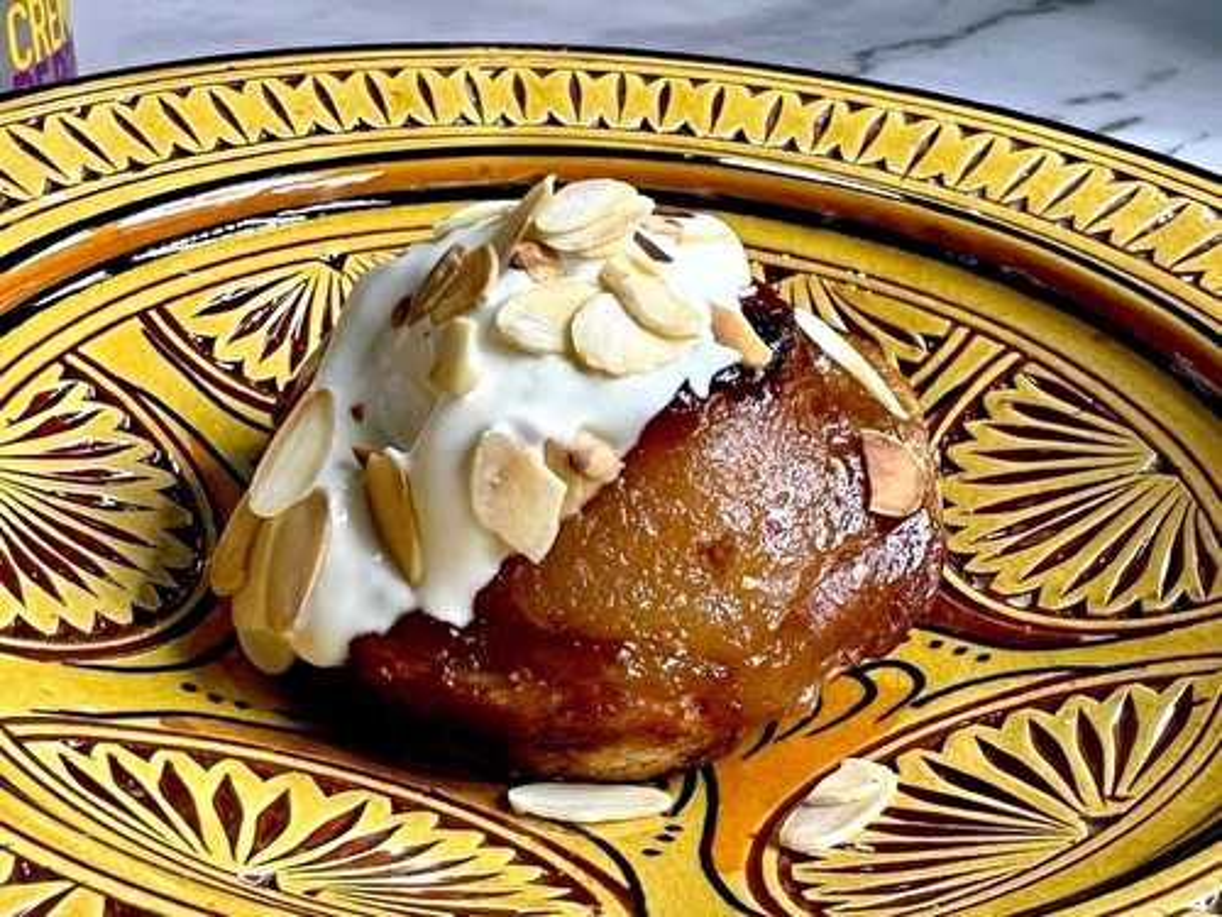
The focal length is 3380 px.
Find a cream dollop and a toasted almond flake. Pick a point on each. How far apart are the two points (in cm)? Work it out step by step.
Cream dollop: pixel (460, 421), depth ≈ 37.6 cm
Toasted almond flake: pixel (587, 800), depth ≈ 37.9 cm
Gap across the image ≈ 4.5 cm
Depth gap = 37.9 - 37.6 = 0.3 cm
Total distance = √(gap across the image² + depth gap²) = √(4.5² + 0.3²) = 4.5 cm
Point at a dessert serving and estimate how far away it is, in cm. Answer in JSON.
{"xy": [585, 495], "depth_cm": 37.4}
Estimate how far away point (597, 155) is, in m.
0.485
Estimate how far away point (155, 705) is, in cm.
38.7
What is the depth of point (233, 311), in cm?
45.9
